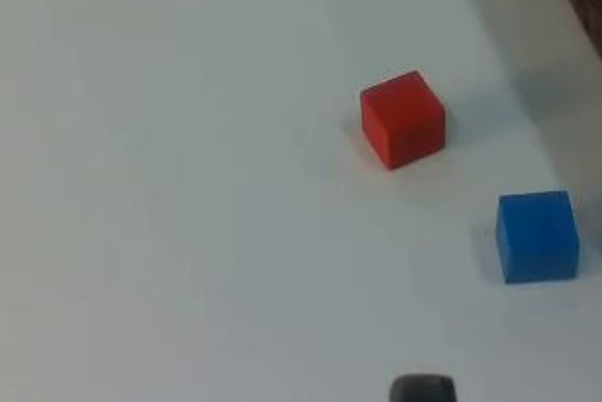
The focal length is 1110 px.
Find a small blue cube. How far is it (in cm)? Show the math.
Position in the image: (539, 244)
Edges: (534, 193), (541, 280)
Size in the image = √((541 - 534)² + (280 - 193)²) = 87 px
True size ≈ 3.6 cm
Depth = focal length · true size / size in the image = 1110 · 3.6 / 87 = 45.9 cm
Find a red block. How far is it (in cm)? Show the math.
Position in the image: (401, 111)
Edges: (387, 80), (419, 157)
Size in the image = √((419 - 387)² + (157 - 80)²) = 83 px
True size ≈ 3.8 cm
Depth = focal length · true size / size in the image = 1110 · 3.8 / 83 = 50.8 cm
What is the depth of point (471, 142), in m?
0.521
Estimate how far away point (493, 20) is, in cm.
57.5
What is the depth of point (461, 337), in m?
0.453
